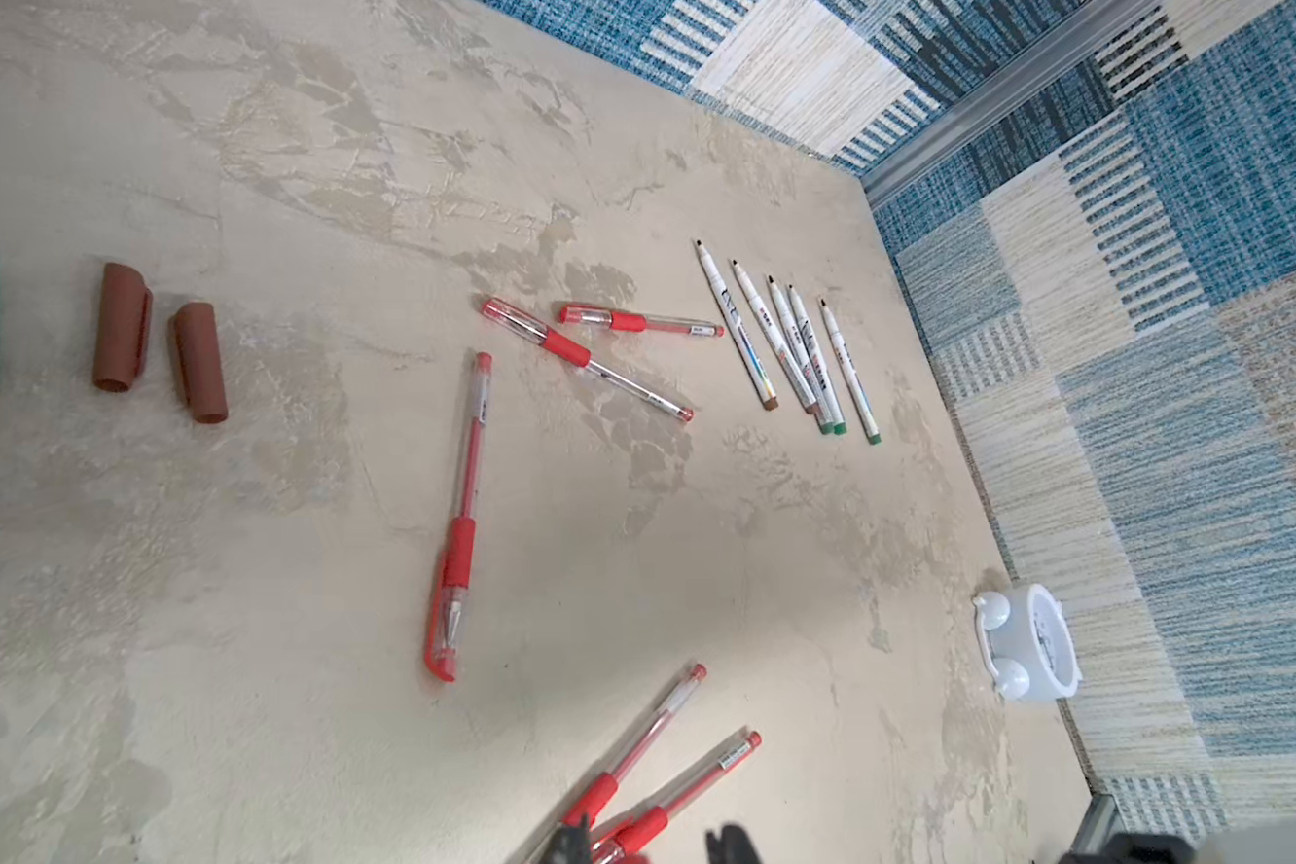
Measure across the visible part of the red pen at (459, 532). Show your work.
Actual size ≈ 14.9 cm
Edges: (438, 677), (486, 354)
Size in pixels = sqrt((486 - 438)^2 + (677 - 354)^2) = 327 px
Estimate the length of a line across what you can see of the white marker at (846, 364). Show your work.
Actual size ≈ 13.6 cm
Edges: (820, 299), (877, 442)
Size in pixels = sqrt((877 - 820)^2 + (442 - 299)^2) = 154 px
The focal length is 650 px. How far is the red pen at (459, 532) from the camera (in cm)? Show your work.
Distance from the camera = focal length * actual size / size in pixels = 650 * 14.9 / 327 = 29.6 cm
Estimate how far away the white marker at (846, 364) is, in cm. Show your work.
Distance from the camera = focal length * actual size / size in pixels = 650 * 13.6 / 154 = 57.4 cm
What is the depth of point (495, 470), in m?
0.319
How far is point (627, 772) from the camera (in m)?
0.309
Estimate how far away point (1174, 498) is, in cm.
64.6
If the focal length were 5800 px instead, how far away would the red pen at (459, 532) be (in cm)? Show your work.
Distance from the camera = focal length * actual size / size in pixels = 5800 * 14.9 / 327 = 264.3 cm
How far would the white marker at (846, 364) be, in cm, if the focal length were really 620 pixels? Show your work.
Distance from the camera = focal length * actual size / size in pixels = 620 * 13.6 / 154 = 54.8 cm
